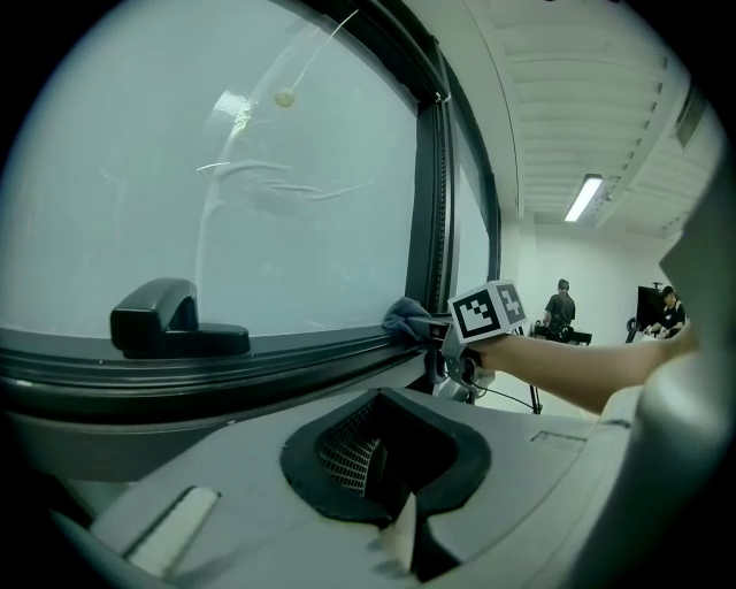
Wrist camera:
(1) Of pixel x=458, y=329 and pixel x=514, y=242, which has the smaller depth?
Solution: pixel x=458, y=329
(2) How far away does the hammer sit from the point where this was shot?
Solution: I can't spot any hammer.
